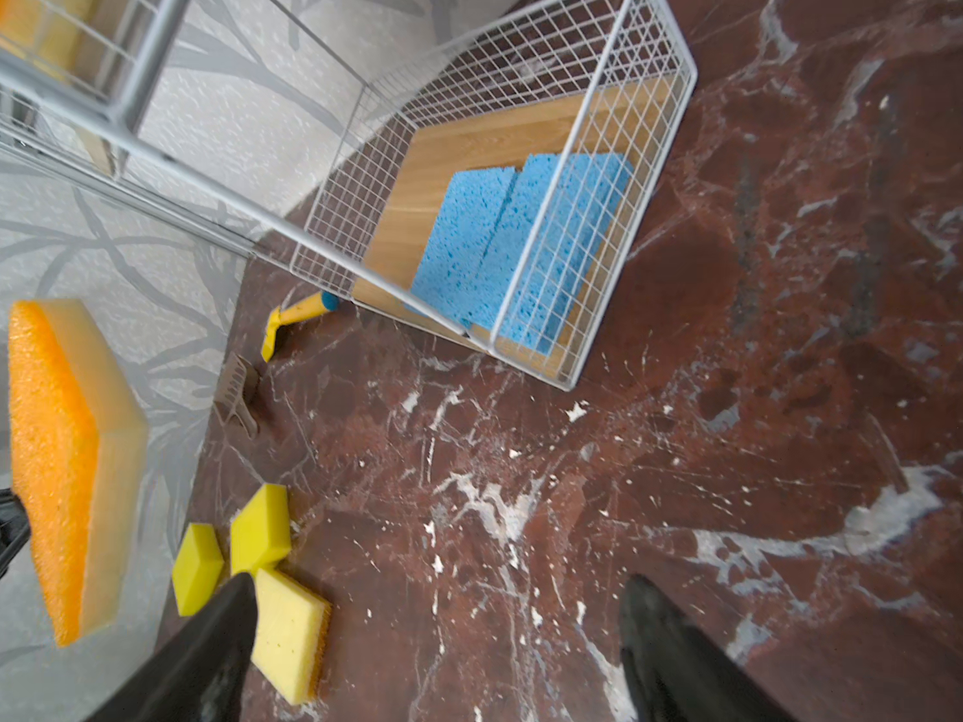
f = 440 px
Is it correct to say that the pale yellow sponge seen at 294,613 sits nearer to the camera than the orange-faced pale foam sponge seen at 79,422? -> no
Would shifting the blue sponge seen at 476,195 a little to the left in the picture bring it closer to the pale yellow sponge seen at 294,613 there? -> yes
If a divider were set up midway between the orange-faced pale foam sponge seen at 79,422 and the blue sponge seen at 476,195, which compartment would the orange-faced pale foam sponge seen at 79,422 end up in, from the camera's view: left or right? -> left
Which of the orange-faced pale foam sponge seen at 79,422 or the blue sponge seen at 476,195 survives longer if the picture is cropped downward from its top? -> the orange-faced pale foam sponge
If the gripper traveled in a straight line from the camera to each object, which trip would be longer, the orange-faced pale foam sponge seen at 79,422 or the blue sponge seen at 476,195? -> the blue sponge
